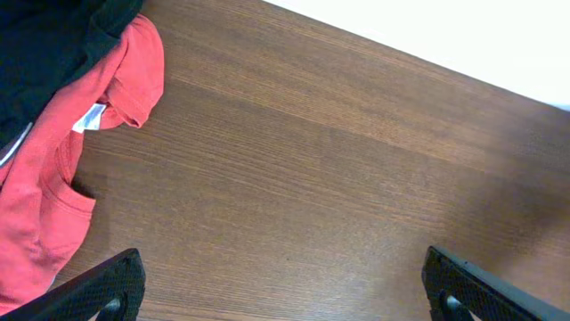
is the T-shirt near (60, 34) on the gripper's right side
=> Nope
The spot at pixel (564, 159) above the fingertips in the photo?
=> Yep.
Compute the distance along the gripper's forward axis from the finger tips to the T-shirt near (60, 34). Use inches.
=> Along the gripper's pointing direction, the T-shirt near (60, 34) lies ahead of the fingertips by 9.3 inches.
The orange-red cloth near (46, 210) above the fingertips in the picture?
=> Yep.
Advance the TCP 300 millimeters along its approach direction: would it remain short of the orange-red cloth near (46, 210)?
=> Nope
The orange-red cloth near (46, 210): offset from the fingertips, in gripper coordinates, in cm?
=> Measured from the fingertips in gripper coordinates, the orange-red cloth near (46, 210) lies 22.3 centimeters to the left, 8.7 centimeters down and 14.8 centimeters forward.
